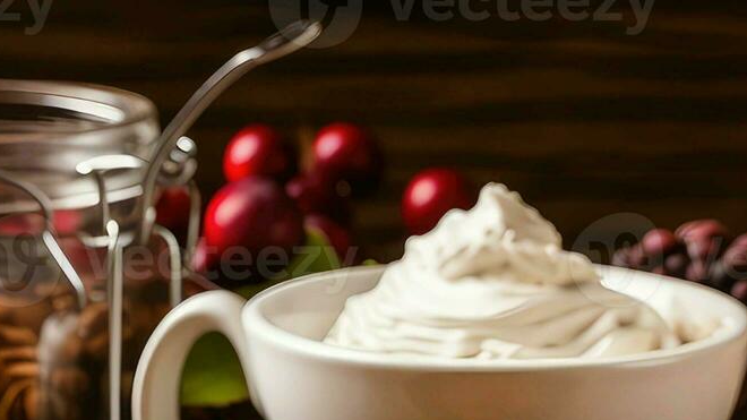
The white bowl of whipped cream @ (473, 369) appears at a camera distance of 72.7 centimetres.
